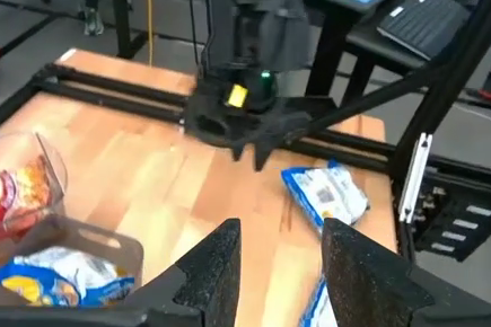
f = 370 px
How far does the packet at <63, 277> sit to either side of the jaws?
Left by 19.7cm

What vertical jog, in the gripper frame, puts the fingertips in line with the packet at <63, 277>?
Down by 17.7cm

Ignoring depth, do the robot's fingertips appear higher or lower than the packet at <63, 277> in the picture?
Higher

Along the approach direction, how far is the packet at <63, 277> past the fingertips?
Approximately 21.3cm

